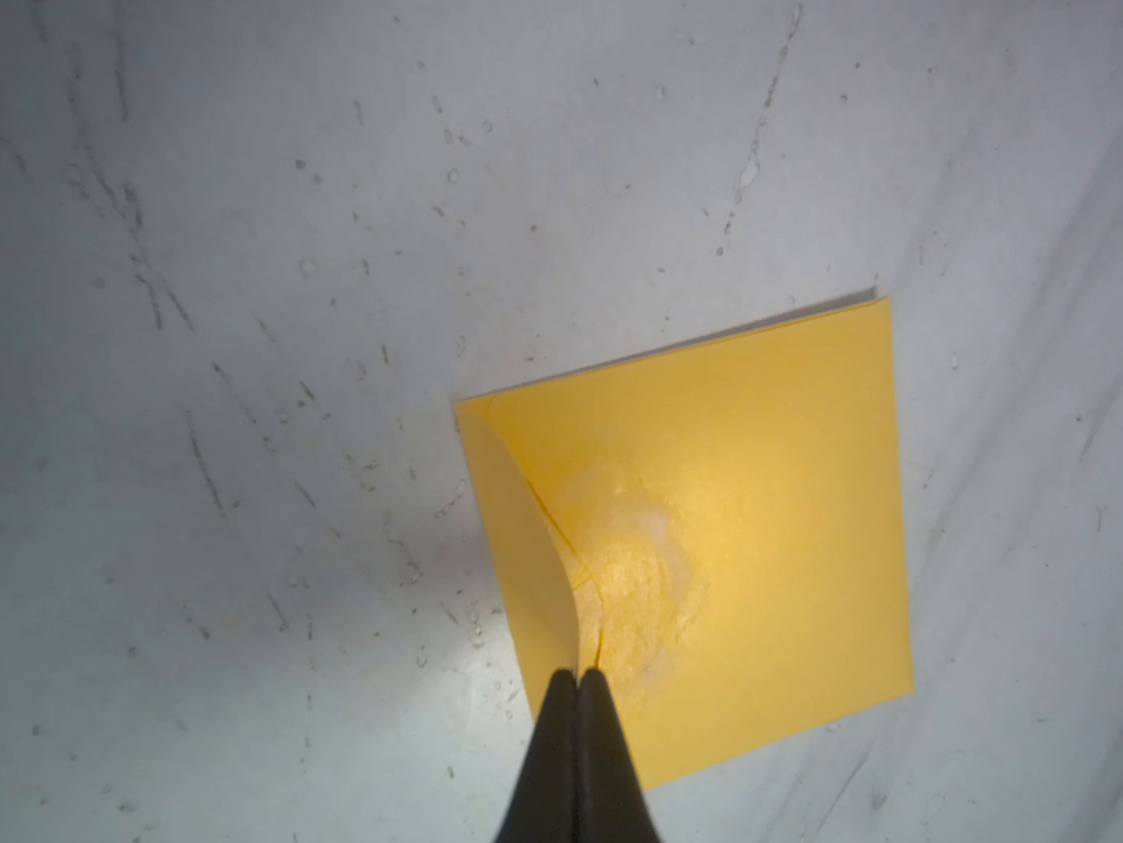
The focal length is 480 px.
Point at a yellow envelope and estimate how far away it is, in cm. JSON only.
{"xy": [686, 482], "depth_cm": 12.1}
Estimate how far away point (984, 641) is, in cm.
15.2
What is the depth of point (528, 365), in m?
0.111
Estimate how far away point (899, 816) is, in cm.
15.6
